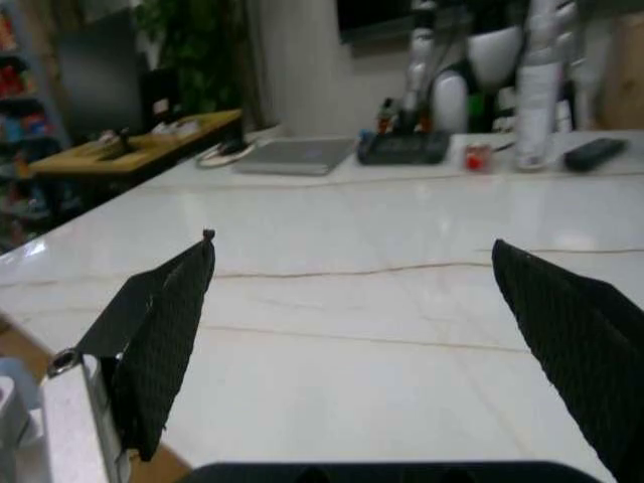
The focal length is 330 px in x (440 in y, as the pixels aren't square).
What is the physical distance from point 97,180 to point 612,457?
6.170 feet

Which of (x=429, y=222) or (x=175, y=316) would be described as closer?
(x=175, y=316)

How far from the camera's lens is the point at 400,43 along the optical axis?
7.523 ft

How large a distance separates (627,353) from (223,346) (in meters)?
0.37

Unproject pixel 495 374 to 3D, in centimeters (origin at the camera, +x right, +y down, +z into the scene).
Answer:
(15.8, 8.8, 28.8)

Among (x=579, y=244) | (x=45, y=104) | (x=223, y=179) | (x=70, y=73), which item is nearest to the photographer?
(x=579, y=244)

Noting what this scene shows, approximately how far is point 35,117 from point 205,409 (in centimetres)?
310.1

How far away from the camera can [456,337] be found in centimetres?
32.8

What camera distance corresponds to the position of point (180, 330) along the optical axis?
9.2cm

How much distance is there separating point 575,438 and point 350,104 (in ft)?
8.48

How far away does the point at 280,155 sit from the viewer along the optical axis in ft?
2.85

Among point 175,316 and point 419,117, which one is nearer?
point 175,316

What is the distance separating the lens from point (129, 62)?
1.35 meters

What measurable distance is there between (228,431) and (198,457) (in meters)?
0.03

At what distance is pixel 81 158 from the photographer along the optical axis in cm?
171.8

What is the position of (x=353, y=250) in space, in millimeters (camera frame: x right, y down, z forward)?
(51, 7, 487)

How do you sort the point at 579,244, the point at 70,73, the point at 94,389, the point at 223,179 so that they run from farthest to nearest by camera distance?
the point at 70,73 → the point at 223,179 → the point at 579,244 → the point at 94,389

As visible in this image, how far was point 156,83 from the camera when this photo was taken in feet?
6.24

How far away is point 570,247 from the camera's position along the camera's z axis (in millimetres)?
401

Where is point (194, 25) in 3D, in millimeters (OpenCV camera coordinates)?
(-954, -1248, 2451)

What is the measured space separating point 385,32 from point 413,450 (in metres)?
2.33

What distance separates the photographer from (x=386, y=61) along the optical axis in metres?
2.38

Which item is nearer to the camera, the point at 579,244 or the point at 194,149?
the point at 579,244
